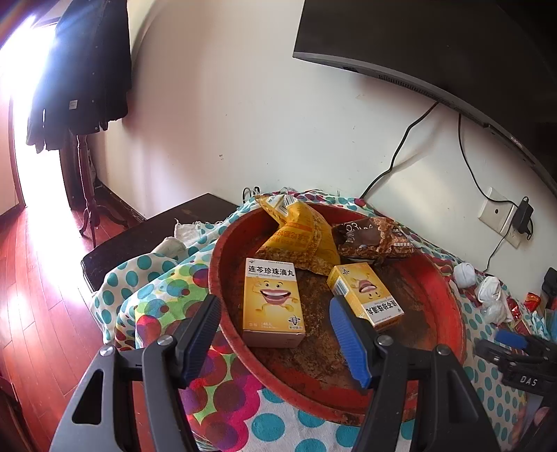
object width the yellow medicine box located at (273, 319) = 49mm
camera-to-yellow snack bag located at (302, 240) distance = 238mm
